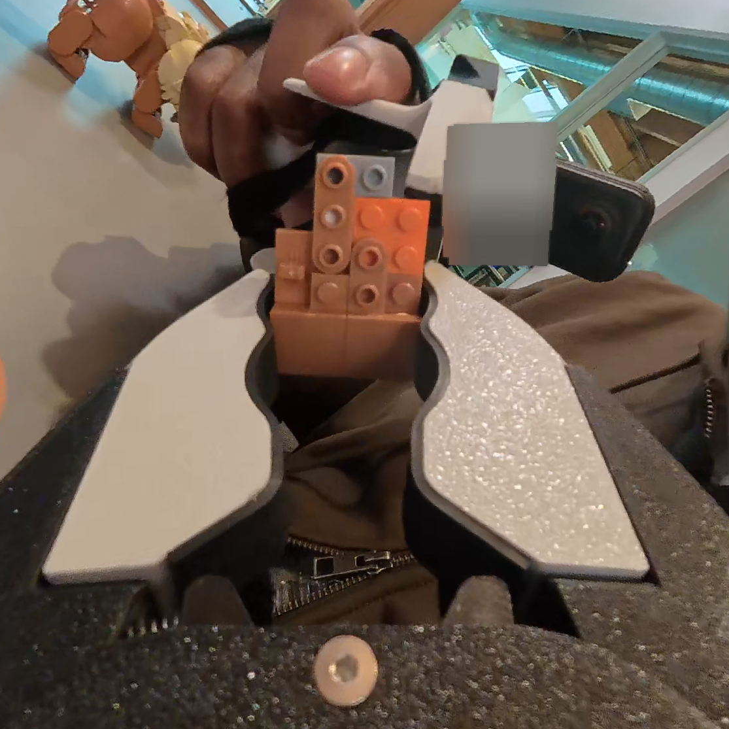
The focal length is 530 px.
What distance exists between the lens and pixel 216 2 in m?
1.630

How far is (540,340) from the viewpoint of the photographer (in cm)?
10.0

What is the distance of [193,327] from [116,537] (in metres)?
0.045

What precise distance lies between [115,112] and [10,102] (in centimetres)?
10.7

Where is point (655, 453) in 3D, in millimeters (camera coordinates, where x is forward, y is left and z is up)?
(80, -42, -12)

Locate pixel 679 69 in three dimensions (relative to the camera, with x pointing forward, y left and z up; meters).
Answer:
(3.463, -2.150, 2.037)

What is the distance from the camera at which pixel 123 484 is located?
73mm

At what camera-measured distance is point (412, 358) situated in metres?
0.116

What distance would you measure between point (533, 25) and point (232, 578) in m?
5.841

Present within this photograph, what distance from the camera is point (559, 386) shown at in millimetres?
90

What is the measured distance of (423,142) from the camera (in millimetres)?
117

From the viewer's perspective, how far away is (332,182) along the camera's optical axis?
4.14 inches

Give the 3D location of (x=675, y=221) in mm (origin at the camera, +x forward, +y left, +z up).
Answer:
(2124, -1261, 595)

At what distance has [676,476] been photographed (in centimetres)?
7.7

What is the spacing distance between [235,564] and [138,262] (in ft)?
0.748

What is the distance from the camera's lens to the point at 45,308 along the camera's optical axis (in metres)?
0.193

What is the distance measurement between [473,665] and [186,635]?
28mm
